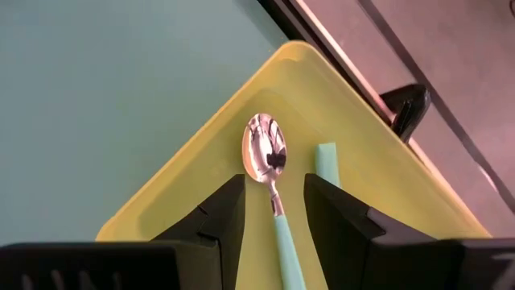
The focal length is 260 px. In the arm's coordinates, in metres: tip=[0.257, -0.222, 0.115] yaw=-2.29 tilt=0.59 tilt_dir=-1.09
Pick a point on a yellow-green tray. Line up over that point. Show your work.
Yellow-green tray: pixel (201, 168)
Going straight down, the gripper lands at: (237, 192)
Offset right in the picture ≈ -0.029 m
Offset up in the picture ≈ 0.018 m
Picture right, in the arm's axes = (cos(yaw), sin(yaw)) = (cos(-2.29), sin(-2.29)) = (-0.659, -0.752)
Picture up, in the arm's axes = (-sin(yaw), cos(yaw)) = (0.752, -0.659)
Move = offset right · picture right + offset up · picture up = -0.029 · (-0.659, -0.752) + 0.018 · (0.752, -0.659) = (0.033, 0.010) m
Goal = tip + move = (0.257, -0.222) + (0.033, 0.010) = (0.290, -0.212) m
Distance to move = √(0.033² + 0.010²) = 0.034 m
Lined up before moving (within 0.02 m)? 0.034 ≥ 0.02, so no
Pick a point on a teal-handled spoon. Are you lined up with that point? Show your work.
Teal-handled spoon: pixel (269, 174)
Going straight down, the gripper lands at: (237, 192)
Offset right in the picture ≈ 0.021 m
Offset up in the picture ≈ 0.013 m
Picture right, in the arm's axes = (cos(yaw), sin(yaw)) = (cos(-2.29), sin(-2.29)) = (-0.659, -0.752)
Picture up, in the arm's axes = (-sin(yaw), cos(yaw)) = (0.752, -0.659)
Move = offset right · picture right + offset up · picture up = 0.021 · (-0.659, -0.752) + 0.013 · (0.752, -0.659) = (-0.004, -0.024) m
Goal = tip + move = (0.257, -0.222) + (-0.004, -0.024) = (0.253, -0.246) m
Distance to move = √((-0.004)² + (-0.024)²) = 0.024 m
Lined up (within 0.02 m)? 0.024 ≥ 0.02, so no
